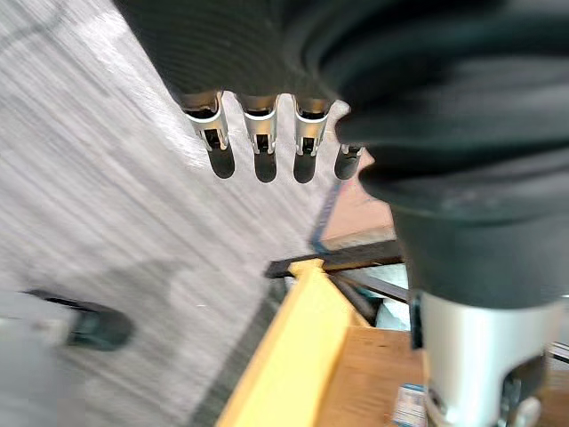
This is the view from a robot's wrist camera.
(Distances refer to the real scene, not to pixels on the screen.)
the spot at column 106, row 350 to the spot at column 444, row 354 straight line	58.6 cm
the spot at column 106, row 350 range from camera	47.4 cm
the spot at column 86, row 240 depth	48.5 cm
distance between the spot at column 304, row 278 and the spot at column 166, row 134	44.2 cm
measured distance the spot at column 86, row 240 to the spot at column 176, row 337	25.1 cm
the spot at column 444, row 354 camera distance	6.1 cm
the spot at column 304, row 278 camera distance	55.6 cm
